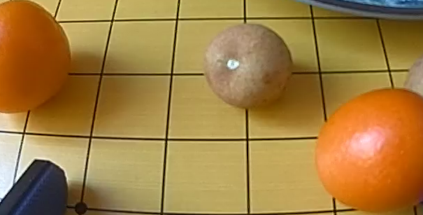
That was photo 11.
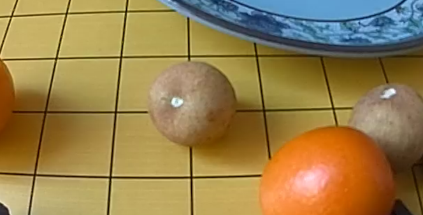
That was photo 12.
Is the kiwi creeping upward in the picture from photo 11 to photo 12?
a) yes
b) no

b

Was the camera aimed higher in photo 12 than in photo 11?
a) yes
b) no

a

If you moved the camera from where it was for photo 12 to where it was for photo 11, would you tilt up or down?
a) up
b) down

b

